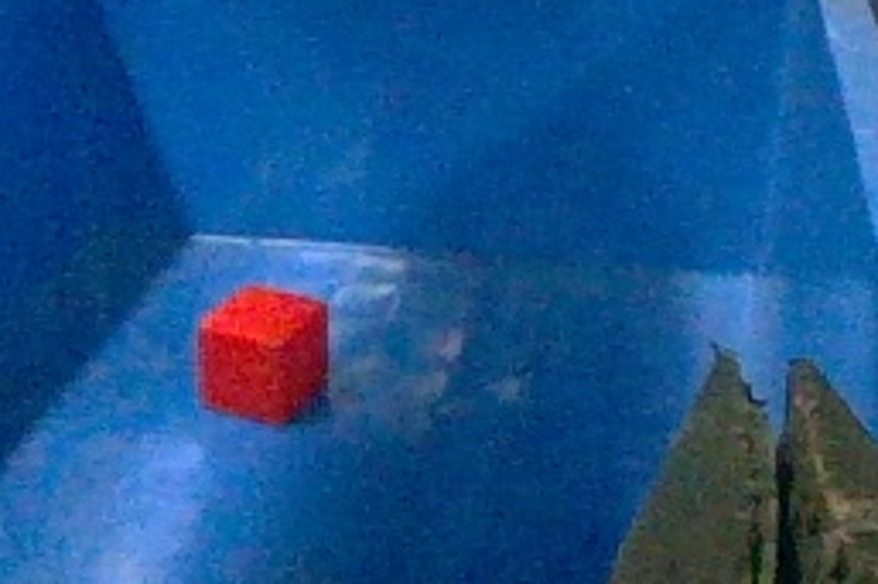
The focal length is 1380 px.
The true width of the magnetic block at x=268, y=353 is 48 millimeters.
The range from the camera to the magnetic block at x=268, y=353 is 502 millimeters.
